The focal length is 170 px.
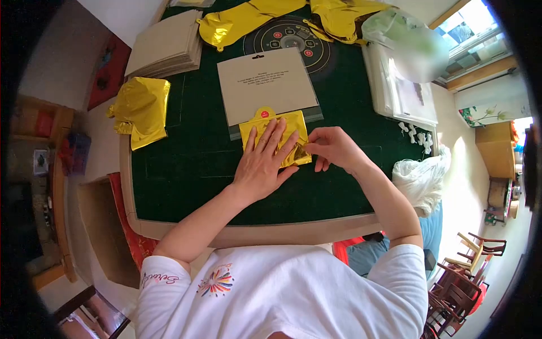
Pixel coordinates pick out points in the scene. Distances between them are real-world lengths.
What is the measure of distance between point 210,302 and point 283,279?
0.117 m

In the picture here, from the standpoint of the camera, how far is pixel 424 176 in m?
0.303

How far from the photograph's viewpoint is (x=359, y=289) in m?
0.184

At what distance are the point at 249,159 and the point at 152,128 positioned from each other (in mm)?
232

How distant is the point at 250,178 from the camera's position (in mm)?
303

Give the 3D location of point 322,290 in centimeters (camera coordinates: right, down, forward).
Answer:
(7.2, 18.0, 19.9)

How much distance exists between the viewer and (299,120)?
1.063 feet

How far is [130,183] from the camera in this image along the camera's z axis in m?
0.327

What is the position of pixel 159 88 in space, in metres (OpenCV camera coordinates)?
(-0.266, -0.184, 0.311)

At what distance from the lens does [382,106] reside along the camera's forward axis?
0.326 m

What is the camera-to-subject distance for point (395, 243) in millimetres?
258

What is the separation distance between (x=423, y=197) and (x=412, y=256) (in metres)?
0.244

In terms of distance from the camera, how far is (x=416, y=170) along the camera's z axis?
320mm

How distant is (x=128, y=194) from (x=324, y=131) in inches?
19.16

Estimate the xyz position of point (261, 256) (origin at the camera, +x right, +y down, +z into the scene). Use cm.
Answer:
(-2.0, 16.0, 28.2)

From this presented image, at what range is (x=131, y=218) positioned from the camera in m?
0.329
